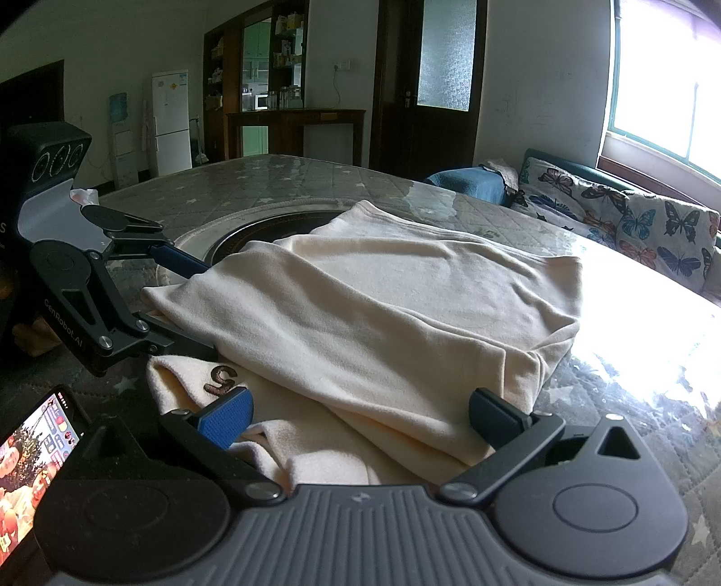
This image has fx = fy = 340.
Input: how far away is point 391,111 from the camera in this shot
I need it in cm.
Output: around 230.4 centimetres
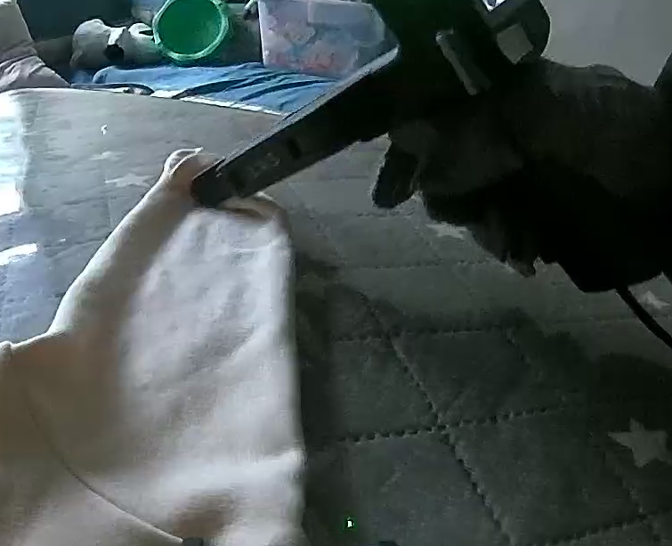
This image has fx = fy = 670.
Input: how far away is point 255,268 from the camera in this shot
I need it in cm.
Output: around 28.2 centimetres
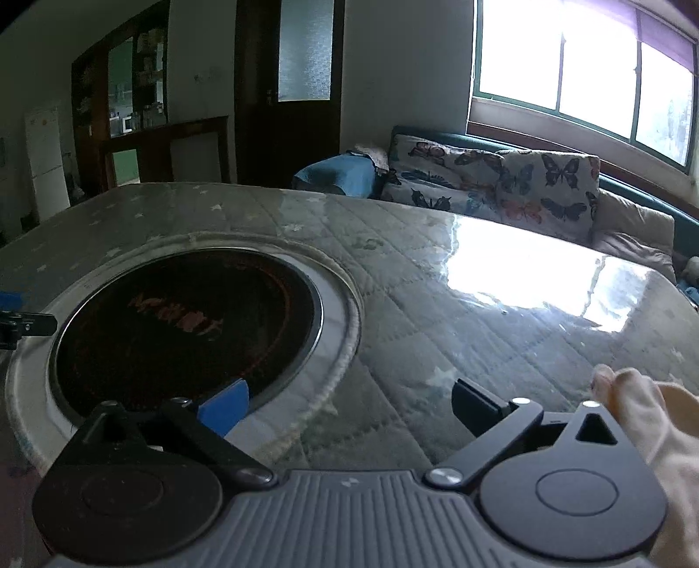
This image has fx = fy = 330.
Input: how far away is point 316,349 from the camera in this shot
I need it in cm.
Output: around 21.2 centimetres
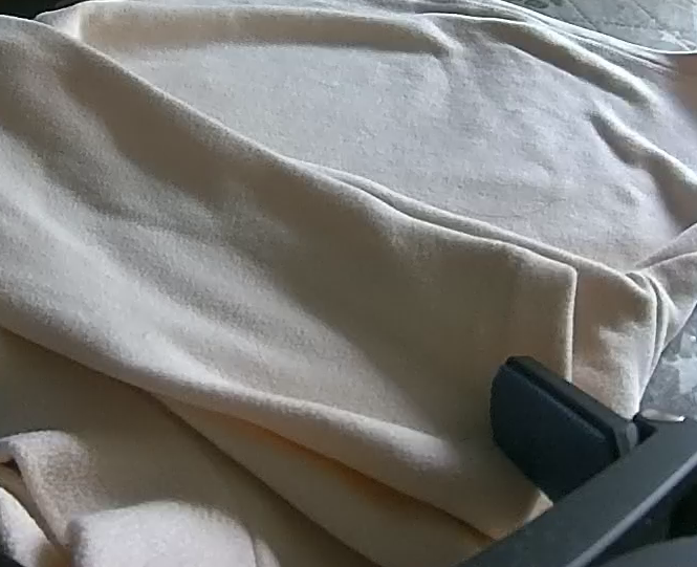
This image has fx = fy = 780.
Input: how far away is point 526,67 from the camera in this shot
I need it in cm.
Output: around 32.0 centimetres
